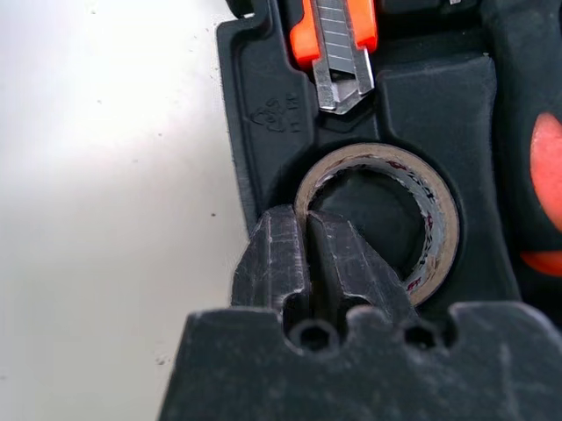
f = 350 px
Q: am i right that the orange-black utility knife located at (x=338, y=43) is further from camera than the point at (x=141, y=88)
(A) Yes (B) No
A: B
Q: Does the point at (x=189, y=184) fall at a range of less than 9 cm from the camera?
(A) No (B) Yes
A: A
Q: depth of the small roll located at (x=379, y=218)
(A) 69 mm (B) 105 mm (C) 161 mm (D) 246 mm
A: B
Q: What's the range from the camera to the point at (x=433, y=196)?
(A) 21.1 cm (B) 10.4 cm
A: B
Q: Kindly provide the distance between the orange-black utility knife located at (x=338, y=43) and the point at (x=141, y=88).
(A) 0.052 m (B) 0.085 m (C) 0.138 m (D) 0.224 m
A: B
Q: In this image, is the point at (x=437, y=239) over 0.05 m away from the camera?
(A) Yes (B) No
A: A
